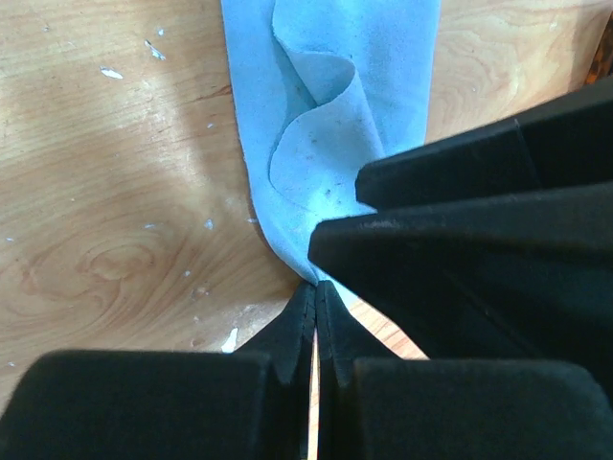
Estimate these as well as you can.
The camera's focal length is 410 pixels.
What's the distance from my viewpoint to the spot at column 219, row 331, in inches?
5.4
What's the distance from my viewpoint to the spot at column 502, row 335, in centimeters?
7.8
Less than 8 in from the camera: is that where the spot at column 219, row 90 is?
Yes.
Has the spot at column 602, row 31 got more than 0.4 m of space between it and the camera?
No.
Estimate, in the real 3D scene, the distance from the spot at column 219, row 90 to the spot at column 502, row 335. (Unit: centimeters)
8.6
